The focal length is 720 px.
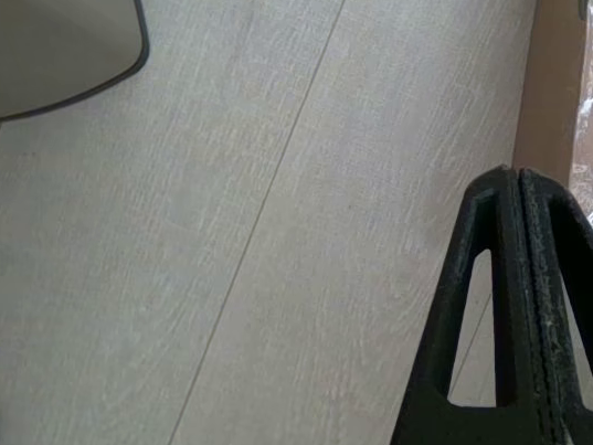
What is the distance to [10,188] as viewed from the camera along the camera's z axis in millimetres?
629

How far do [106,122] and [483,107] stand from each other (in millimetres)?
307

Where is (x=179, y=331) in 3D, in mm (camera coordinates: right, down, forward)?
(-92, 90, 626)

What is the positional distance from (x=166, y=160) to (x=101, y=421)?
8.75 inches

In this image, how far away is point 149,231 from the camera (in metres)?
0.623

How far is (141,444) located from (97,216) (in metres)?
0.192

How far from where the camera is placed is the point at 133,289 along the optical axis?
0.627 metres

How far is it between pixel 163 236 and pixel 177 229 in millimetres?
12

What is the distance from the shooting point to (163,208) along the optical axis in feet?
2.036

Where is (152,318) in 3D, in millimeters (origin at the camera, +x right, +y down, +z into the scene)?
(-113, 79, 627)

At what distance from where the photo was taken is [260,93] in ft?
1.997

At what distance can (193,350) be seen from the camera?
62.6 cm

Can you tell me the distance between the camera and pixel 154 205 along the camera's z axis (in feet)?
2.038

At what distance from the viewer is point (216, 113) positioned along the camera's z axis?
61.3 cm

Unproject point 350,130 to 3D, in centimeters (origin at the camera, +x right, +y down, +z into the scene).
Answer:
(4.7, -7.7, 60.4)

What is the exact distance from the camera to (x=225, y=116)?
612 millimetres

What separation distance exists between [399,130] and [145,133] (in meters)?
0.205

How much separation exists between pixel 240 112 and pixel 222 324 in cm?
17.6
